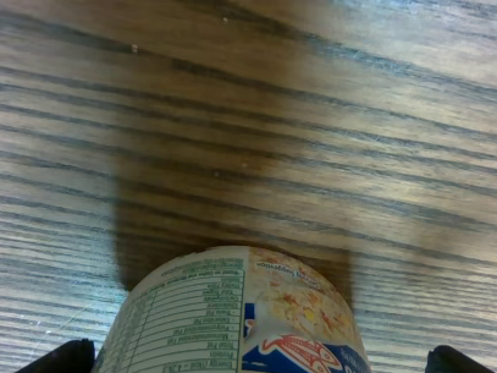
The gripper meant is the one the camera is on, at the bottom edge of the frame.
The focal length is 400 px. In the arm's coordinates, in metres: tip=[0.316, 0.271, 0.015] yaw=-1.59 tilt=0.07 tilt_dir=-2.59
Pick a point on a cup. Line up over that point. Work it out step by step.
Cup: at (239, 324)
Spot straight below the gripper: (258, 308)
Error right in the image ≈ -0.004 m
Error up in the image ≈ 0.024 m, after correcting for the viewing angle (in raw pixels, the point is below the landing spot)
Image right, in the arm's axes = (cos(yaw), sin(yaw)) = (cos(-1.59), sin(-1.59)) = (-0.019, -1.000)
Image up, in the arm's axes = (-sin(yaw), cos(yaw)) = (1.000, -0.019)
Move = error right × image right + error up × image up = -0.004 × (-0.019, -1.000) + 0.024 × (1.000, -0.019) = (0.024, 0.004) m
Target = tip + move = (0.316, 0.271) + (0.024, 0.004) = (0.340, 0.275) m
Length of the move = √(0.024² + 0.004²) = 0.024 m
Already lined up (within 0.02 m)? 0.024 ≥ 0.02, so no
